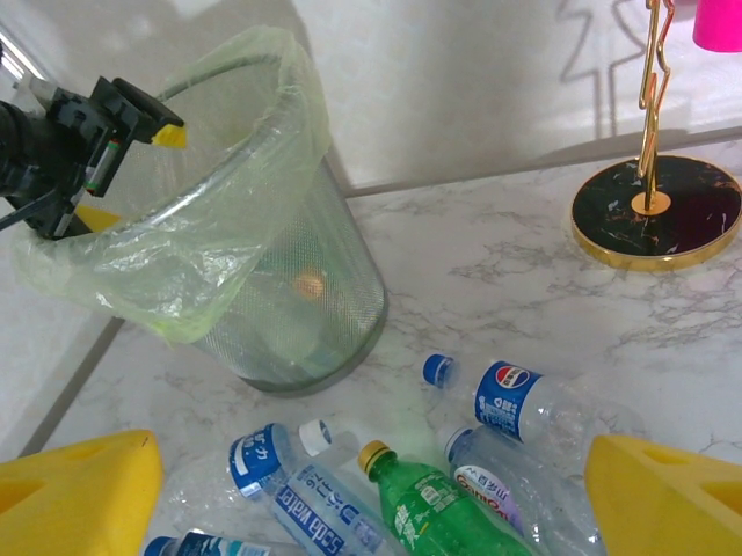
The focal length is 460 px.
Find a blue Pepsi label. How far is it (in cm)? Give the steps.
Location: (506, 382)
Edges: (495, 427), (514, 366)
Size in pixels = √((514 − 495)² + (427 − 366)²) = 64 px
Physical size ≈ 5.2 cm
Distance = focal length × physical size ÷ size in pixels = 460 × 5.2 ÷ 64 = 37.4 cm
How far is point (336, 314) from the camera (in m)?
0.46
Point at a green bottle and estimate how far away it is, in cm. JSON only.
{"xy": [429, 512], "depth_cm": 32.8}
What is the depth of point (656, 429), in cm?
35.9
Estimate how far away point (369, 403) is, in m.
0.48
